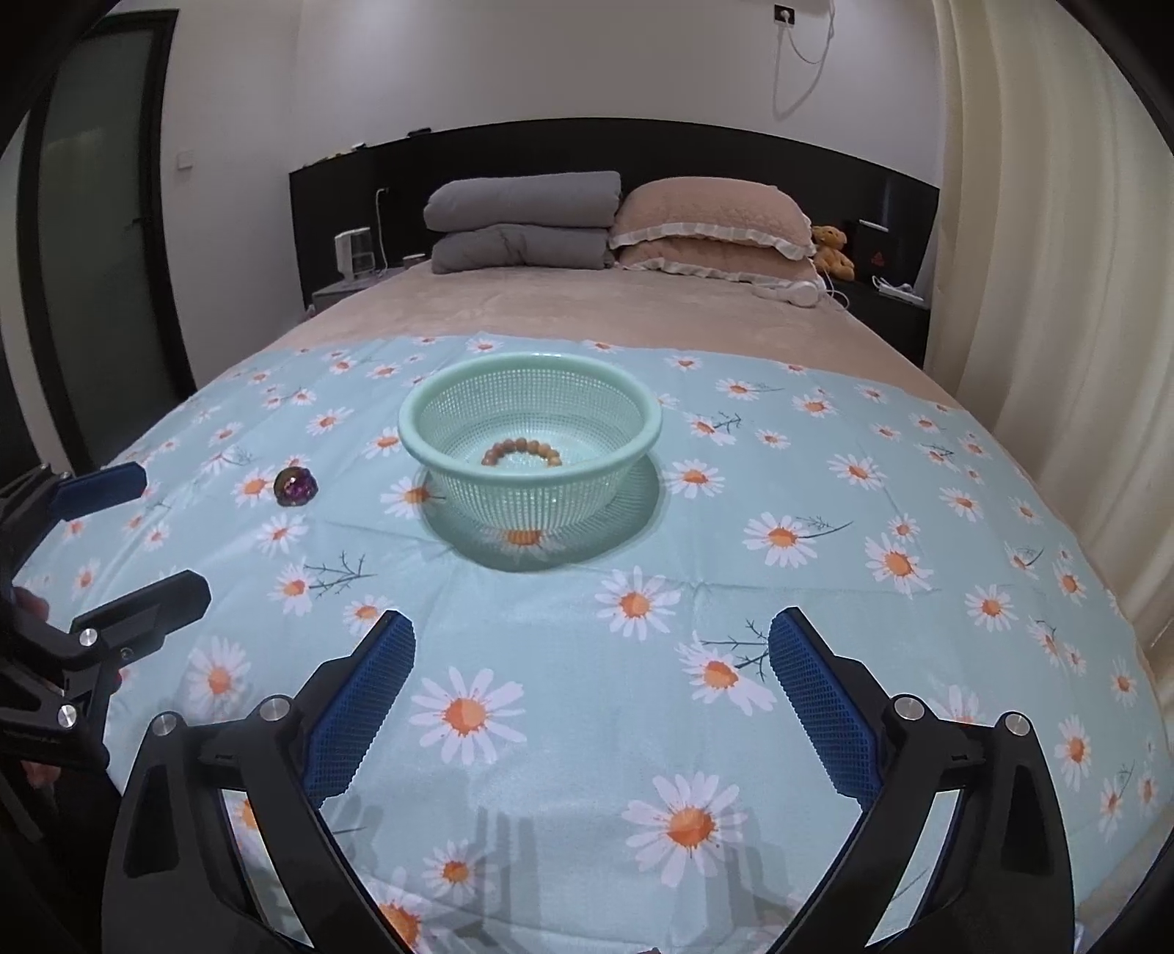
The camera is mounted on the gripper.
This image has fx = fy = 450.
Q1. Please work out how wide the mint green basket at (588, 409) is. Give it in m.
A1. Looks like 0.177 m.

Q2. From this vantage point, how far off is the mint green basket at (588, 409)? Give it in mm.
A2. Somewhere near 439 mm.

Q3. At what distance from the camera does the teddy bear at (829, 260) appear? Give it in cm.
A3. Looks like 137.5 cm.

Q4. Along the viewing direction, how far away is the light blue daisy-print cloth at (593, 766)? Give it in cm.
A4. Close to 19.9 cm.

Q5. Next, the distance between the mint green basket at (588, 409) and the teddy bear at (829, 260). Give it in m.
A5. About 1.535 m.

